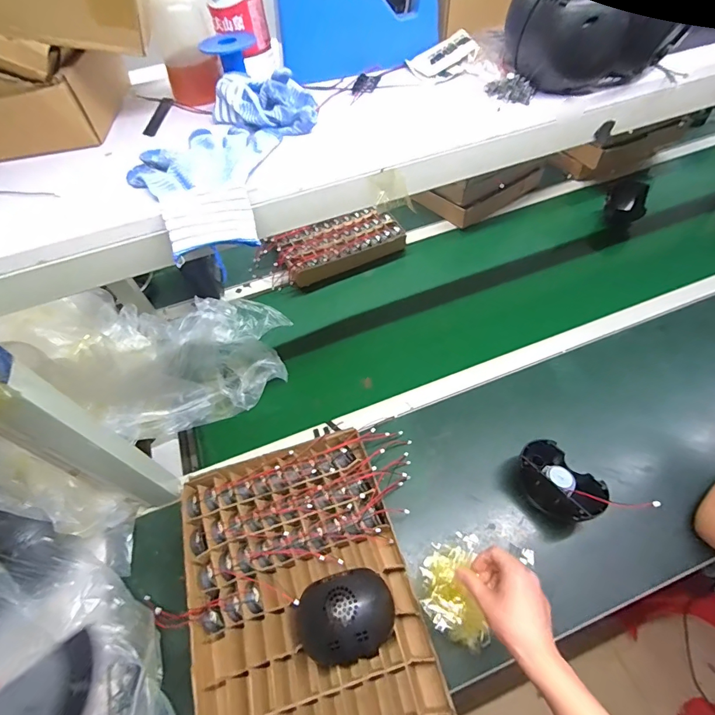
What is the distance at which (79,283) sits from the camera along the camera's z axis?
15.02 inches

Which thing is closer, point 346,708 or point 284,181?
point 284,181

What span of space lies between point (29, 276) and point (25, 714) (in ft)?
1.116

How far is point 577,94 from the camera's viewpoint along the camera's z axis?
437 mm

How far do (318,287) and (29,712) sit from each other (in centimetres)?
85.8

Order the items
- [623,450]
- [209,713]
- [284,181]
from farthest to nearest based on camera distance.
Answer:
[623,450] → [209,713] → [284,181]

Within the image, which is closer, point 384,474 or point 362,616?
point 362,616

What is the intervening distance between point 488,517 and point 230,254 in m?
0.877

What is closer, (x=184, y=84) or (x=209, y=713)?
(x=184, y=84)

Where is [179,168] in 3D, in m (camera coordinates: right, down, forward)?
(-0.168, -0.177, 0.368)

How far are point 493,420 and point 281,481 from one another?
1.305ft

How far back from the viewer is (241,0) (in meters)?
0.434

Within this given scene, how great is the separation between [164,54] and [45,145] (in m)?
0.172

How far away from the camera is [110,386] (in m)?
0.746

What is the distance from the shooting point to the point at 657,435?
743 millimetres

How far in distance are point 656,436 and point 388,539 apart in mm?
519

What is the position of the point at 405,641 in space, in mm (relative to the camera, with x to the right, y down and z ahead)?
(66, 404, 579)

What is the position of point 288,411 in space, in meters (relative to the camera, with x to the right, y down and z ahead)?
(-0.146, 0.110, 0.825)

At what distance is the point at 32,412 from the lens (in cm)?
60.2

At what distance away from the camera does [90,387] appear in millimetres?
716

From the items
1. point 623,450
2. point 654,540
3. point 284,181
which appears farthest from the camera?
point 623,450

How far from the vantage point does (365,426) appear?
75.0 centimetres

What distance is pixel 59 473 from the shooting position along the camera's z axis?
60.8 cm
